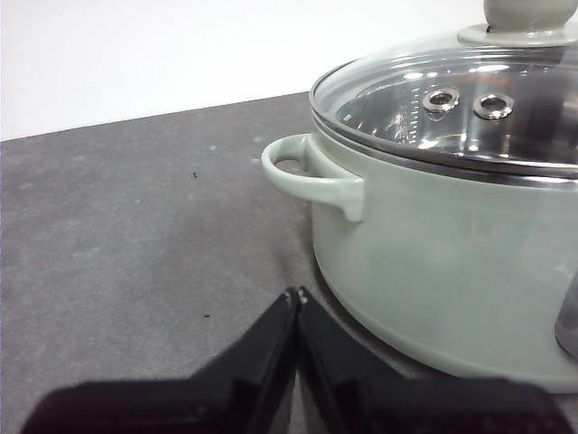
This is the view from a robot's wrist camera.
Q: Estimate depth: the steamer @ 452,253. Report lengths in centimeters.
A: 18.6 centimeters
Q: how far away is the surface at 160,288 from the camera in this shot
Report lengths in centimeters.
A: 33.6 centimeters
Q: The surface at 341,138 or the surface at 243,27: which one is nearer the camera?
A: The surface at 341,138
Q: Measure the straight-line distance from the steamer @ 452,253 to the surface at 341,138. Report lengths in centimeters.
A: 7.7 centimeters
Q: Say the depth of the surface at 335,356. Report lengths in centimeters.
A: 8.7 centimeters
